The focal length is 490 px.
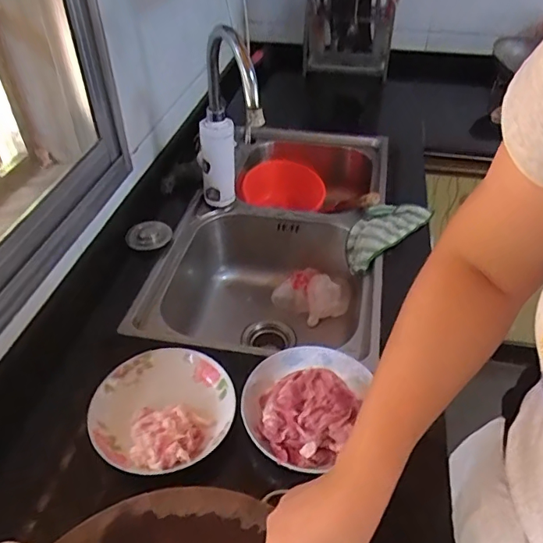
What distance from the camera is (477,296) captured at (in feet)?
1.310

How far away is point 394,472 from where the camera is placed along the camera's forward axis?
38.5 centimetres

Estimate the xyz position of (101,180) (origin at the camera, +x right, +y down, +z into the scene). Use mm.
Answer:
(-287, -153, 824)

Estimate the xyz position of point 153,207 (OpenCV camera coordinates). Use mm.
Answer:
(-235, -127, 977)

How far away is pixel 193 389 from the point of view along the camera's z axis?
2.142ft

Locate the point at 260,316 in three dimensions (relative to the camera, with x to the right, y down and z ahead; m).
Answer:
(-0.022, 0.093, 1.021)

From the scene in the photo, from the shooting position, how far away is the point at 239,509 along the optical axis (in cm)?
50.4

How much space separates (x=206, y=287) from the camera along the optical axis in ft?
3.424

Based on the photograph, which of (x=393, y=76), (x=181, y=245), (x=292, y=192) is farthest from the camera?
(x=393, y=76)

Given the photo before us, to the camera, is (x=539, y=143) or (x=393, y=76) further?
(x=393, y=76)

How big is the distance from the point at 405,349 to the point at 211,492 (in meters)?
0.266

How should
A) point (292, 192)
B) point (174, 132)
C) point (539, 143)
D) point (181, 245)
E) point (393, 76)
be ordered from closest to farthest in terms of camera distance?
1. point (539, 143)
2. point (181, 245)
3. point (174, 132)
4. point (292, 192)
5. point (393, 76)

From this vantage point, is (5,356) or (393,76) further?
(393,76)

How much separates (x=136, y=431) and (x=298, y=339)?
477mm

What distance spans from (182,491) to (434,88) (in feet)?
4.515

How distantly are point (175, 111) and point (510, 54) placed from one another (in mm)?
913

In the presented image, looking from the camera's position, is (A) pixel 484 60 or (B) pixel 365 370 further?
(A) pixel 484 60

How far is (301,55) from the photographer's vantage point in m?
1.521

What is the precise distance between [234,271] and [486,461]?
681 mm

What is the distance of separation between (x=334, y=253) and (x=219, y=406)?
0.480 m

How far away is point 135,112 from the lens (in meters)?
0.891

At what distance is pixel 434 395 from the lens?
1.309 feet

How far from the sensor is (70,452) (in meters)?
0.764
